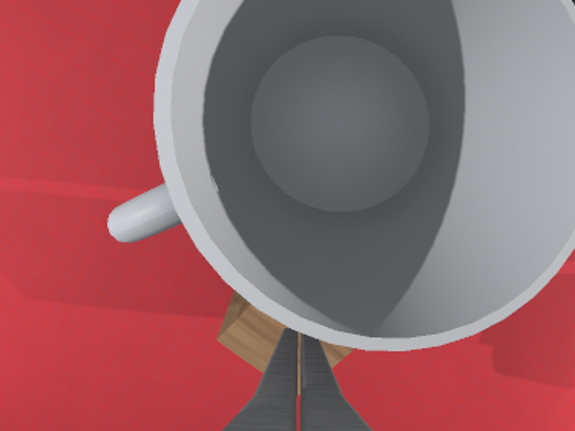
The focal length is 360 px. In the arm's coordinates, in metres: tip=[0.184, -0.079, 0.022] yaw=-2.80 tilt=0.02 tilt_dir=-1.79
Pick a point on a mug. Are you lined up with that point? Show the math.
Mug: at (376, 120)
Going straight down, the gripper lands at: (298, 312)
Error right in the image: about 0.034 m
Error up in the image: about 0.065 m
Image right, in the arm's axes = (cos(yaw), sin(yaw)) = (cos(-2.80), sin(-2.80)) = (-0.942, -0.335)
Image up, in the arm's axes = (-sin(yaw), cos(yaw)) = (0.335, -0.942)
Move = error right * image right + error up * image up = 0.034 * (-0.942, -0.335) + 0.065 * (0.335, -0.942) = (-0.010, -0.073) m
Goal = tip + move = (0.184, -0.079) + (-0.010, -0.073) = (0.174, -0.152) m
Distance to move = sqrt((-0.010)^2 + (-0.073)^2) = 0.074 m
Lined up (within 0.02 m)? 0.074 >= 0.02, so no
